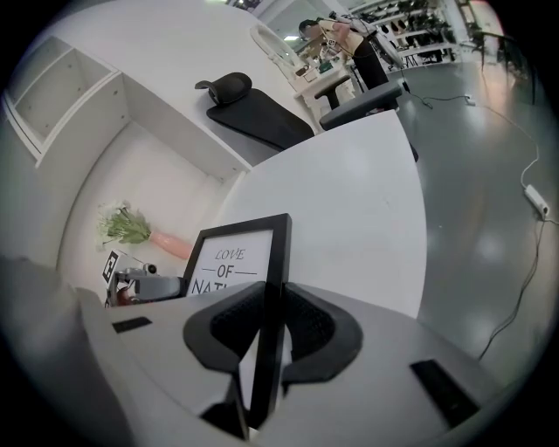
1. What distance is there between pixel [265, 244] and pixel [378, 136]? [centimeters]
approx. 17.8cm
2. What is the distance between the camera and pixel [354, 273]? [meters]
approx. 0.079m
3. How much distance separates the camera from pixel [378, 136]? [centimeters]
approx. 11.6cm
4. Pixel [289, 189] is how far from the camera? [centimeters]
approx. 18.0cm
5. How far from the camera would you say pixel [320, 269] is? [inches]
approx. 3.8in
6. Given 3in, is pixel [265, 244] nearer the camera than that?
no
